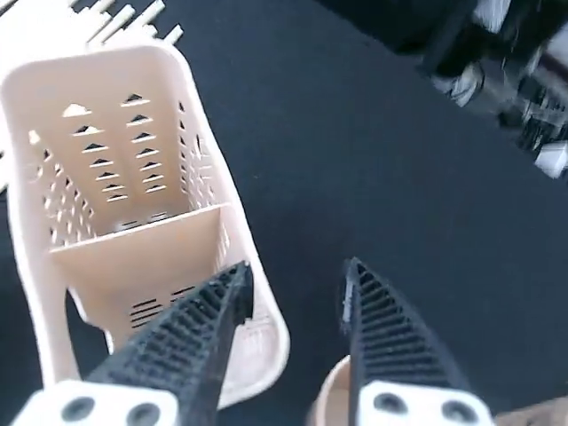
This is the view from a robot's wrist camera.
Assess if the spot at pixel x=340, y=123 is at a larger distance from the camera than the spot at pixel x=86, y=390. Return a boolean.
True

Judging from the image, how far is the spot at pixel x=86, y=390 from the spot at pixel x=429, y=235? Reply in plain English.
The distance is about 12.1 inches.

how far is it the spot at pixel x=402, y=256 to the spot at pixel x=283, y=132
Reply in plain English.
approx 5.6 inches

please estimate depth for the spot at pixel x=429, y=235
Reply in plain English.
Approximately 13.2 inches.

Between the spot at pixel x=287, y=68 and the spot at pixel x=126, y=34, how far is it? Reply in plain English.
Roughly 5.7 inches in a straight line.

